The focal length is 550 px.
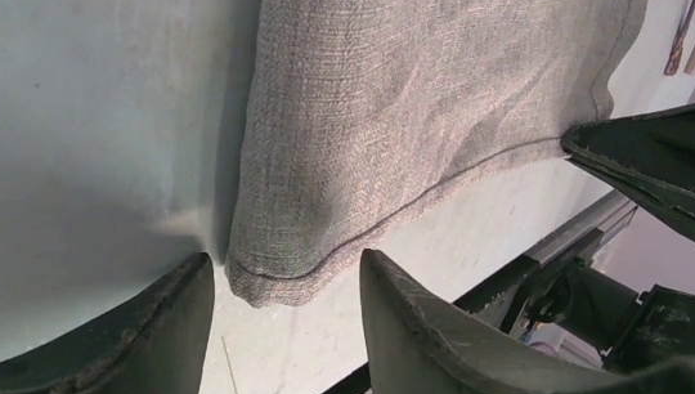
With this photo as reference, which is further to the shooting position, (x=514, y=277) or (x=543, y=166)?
(x=514, y=277)

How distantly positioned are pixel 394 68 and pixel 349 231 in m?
0.054

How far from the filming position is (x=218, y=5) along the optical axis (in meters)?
0.113

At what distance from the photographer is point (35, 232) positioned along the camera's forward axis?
4.04 inches

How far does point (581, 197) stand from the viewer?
1.619ft

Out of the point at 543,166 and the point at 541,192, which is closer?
the point at 543,166

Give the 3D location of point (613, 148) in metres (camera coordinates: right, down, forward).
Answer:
(0.128, -0.024, 0.285)

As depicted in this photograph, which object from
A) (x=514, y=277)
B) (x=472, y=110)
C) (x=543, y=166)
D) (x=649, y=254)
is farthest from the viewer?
(x=649, y=254)

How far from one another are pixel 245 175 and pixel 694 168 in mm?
226

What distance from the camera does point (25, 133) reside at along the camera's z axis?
9.2cm

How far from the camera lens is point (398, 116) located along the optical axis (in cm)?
17.6

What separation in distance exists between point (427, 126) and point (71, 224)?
0.126 m

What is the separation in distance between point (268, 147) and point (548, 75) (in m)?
0.181

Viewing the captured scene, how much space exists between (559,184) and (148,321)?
370mm

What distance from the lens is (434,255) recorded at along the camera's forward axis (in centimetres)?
28.6

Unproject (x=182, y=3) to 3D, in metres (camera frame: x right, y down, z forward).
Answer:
(-0.032, -0.038, 0.105)

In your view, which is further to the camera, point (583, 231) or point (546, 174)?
point (583, 231)

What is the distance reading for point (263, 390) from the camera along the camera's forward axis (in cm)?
21.2

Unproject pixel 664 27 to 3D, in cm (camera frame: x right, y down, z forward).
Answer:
(22.7, -12.2, 42.5)

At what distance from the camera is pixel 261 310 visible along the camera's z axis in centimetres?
18.4

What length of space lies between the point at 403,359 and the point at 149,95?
7.1 cm

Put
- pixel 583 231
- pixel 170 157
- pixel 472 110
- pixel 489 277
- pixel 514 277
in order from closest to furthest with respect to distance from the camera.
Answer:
pixel 170 157, pixel 472 110, pixel 489 277, pixel 514 277, pixel 583 231

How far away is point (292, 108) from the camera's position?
0.134 meters
